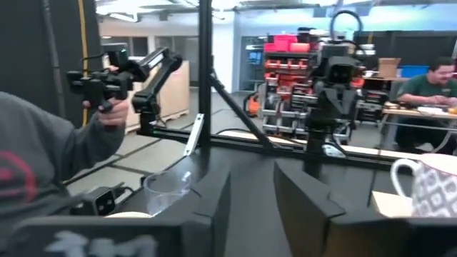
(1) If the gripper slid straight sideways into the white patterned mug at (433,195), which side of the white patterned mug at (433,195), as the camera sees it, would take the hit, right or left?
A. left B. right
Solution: A.
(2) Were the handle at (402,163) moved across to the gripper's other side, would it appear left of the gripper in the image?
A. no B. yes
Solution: B.
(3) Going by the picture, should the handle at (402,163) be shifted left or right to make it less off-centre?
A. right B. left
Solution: B.
